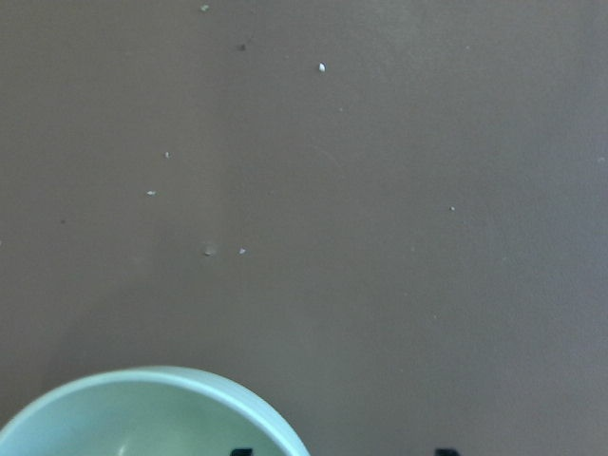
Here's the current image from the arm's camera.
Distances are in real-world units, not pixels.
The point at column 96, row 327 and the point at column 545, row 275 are 203 mm apart.
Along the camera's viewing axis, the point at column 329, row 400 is 196 mm out.
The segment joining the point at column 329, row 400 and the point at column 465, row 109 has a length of 141 mm.
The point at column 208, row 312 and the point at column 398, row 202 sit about 99 mm from each other.
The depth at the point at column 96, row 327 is 207 mm.
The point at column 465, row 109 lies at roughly 189 mm from the camera.
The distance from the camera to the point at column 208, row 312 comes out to 201 mm.
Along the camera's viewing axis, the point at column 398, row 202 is 192 mm out.
